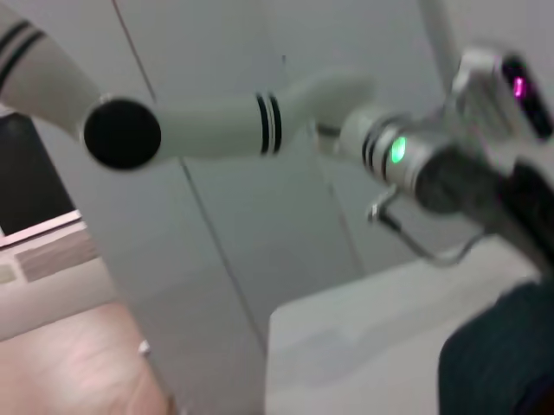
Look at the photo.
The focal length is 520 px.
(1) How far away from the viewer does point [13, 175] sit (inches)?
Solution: 164.5 in
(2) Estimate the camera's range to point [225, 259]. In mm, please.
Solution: 1670 mm
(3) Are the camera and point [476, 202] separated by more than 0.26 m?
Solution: yes
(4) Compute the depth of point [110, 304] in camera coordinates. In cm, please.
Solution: 368.0 cm
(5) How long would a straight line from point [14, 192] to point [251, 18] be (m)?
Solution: 3.428 m
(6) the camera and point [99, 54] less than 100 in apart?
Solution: yes
